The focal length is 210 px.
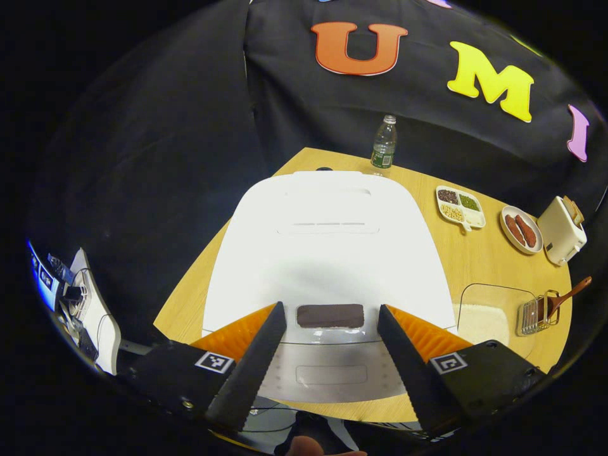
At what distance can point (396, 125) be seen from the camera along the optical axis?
0.52 meters

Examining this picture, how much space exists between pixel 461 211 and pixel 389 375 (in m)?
0.48

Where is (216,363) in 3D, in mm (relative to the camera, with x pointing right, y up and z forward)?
(-44, -69, 67)

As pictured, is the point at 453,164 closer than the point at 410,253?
No

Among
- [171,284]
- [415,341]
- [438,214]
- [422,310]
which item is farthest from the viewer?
[171,284]

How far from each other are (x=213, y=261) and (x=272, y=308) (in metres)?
0.30

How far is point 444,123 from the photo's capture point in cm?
44.0

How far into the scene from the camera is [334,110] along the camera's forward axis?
57.2 centimetres

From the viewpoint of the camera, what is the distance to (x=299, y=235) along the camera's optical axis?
0.650 feet

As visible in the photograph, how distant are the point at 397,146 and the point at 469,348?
2.259 ft

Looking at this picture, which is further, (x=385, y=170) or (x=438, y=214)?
(x=385, y=170)

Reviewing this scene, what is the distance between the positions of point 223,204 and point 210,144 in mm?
291

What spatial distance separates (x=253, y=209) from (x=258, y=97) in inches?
26.44

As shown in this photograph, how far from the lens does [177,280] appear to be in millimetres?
768

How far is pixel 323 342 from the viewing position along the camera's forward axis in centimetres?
12.7

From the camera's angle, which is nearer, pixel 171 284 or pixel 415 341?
pixel 415 341

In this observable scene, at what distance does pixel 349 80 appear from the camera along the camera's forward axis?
0.47 m

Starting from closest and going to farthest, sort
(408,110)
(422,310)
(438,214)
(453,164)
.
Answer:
1. (422,310)
2. (438,214)
3. (408,110)
4. (453,164)

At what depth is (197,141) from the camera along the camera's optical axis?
1.866 ft

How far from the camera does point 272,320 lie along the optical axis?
0.403 ft

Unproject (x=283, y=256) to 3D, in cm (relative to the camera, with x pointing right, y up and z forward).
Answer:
(-1.9, -3.0, 18.2)

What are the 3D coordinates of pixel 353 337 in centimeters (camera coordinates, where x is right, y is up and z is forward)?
(3.3, -9.3, 12.7)

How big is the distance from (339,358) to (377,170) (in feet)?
1.64
